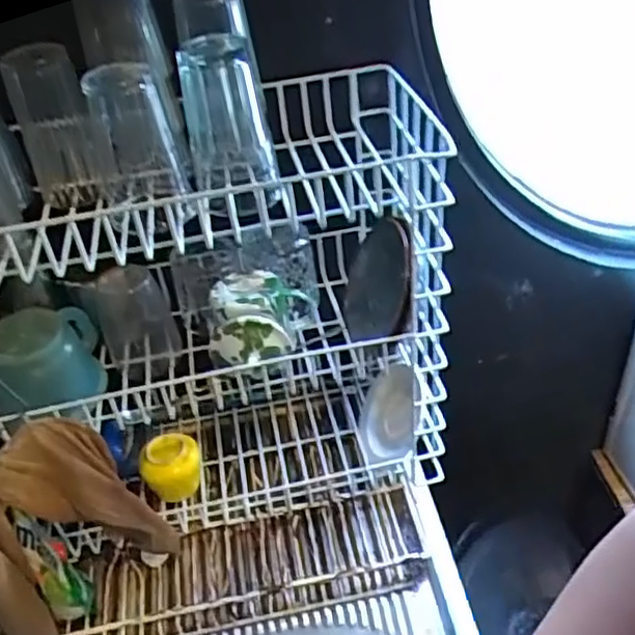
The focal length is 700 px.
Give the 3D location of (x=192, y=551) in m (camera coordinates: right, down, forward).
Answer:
(-0.146, 0.274, 0.812)

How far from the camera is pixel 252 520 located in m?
0.831

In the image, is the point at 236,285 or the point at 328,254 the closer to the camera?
the point at 236,285

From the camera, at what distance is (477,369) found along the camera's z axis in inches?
41.45

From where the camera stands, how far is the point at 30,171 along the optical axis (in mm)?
692

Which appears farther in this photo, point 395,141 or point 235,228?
point 395,141

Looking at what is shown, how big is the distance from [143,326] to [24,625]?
0.332m

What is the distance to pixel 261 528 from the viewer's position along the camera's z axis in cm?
82.8

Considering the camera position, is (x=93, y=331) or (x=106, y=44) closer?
(x=106, y=44)

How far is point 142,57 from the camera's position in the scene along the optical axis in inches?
24.67

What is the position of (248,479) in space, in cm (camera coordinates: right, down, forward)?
(-9.0, 21.1, 90.2)

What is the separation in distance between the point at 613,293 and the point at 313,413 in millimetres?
485

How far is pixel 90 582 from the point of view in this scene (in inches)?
30.12

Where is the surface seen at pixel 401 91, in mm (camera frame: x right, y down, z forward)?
(84, -227, 706)

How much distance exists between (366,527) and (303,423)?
0.552 ft

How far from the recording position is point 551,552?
1.162 m

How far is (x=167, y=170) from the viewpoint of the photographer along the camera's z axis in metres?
0.696

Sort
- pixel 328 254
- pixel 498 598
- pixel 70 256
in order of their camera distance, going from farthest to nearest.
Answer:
pixel 498 598
pixel 328 254
pixel 70 256

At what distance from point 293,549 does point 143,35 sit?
1.835 ft

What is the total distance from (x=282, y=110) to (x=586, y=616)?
0.598 meters

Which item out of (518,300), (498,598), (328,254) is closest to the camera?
(328,254)

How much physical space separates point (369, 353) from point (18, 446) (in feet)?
1.154

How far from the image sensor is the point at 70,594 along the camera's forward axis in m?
0.706
